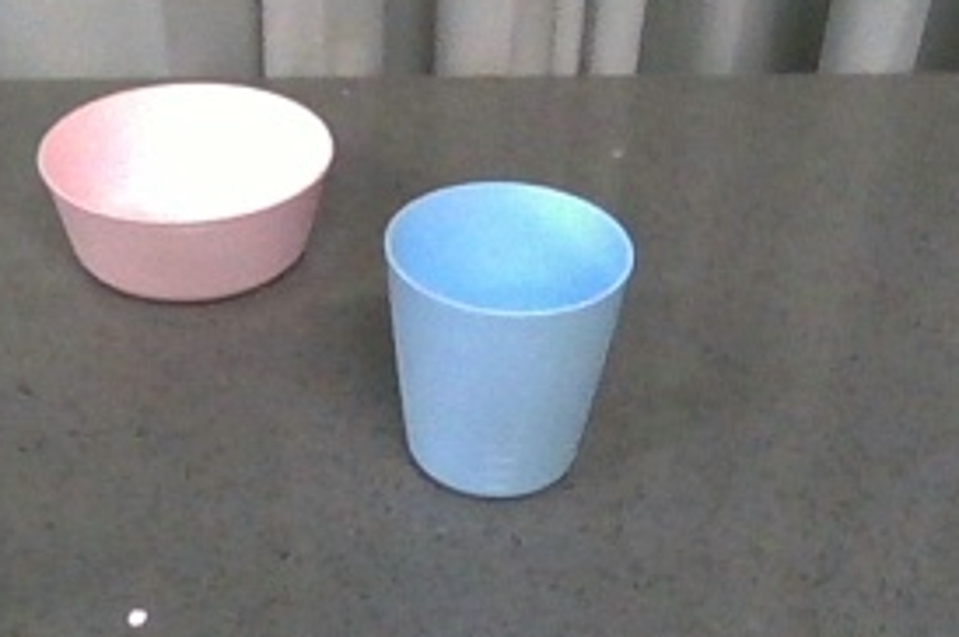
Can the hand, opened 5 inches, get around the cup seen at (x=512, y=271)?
yes

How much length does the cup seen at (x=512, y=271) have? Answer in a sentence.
From one end to the other, the cup seen at (x=512, y=271) is roughly 4.1 inches.

